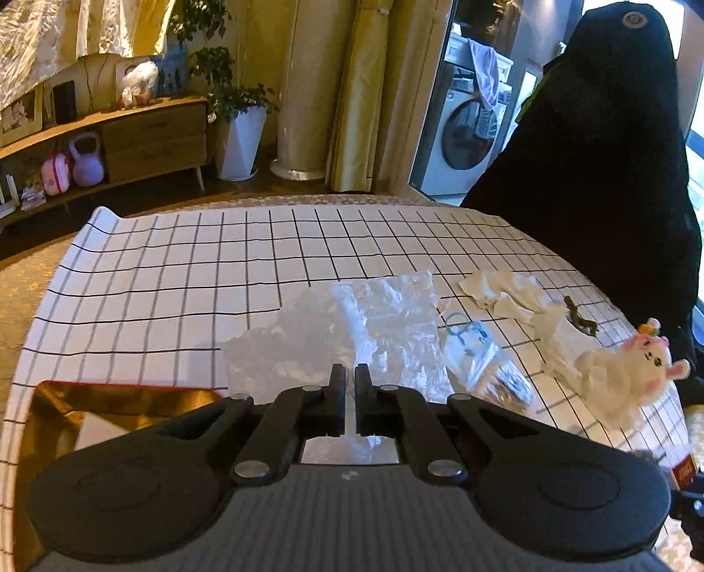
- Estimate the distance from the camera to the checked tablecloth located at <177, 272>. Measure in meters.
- 0.386 m
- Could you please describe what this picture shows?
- A black gripper is held over a white cloth with a dark grid pattern, on which lie crumpled clear plastic, a small clear bag, some pale crumpled material and a pink animal-faced toy, with a dark-clothed figure, a washing machine, a potted plant and a wooden cabinet beyond.
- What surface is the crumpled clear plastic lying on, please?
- It is lying on a white cloth with a dark grid pattern.
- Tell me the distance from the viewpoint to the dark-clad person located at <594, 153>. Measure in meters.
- 0.537 m
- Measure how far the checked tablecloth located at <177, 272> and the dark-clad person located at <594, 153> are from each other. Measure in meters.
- 0.837 m
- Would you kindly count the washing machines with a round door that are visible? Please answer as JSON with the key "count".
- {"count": 1}
